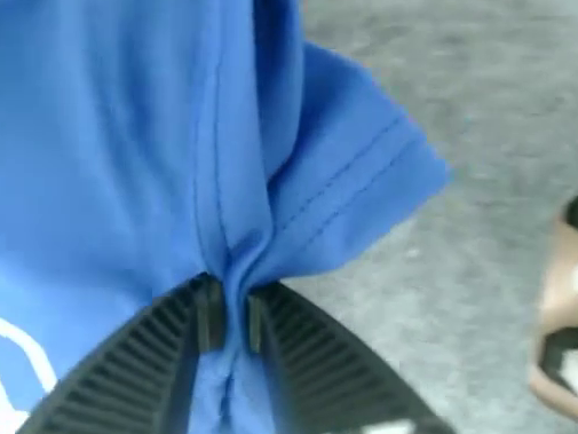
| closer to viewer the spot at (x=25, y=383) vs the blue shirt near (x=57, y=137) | The blue shirt near (x=57, y=137). |
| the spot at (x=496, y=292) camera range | 7.0 inches. |
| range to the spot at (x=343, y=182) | 5.3 inches. |
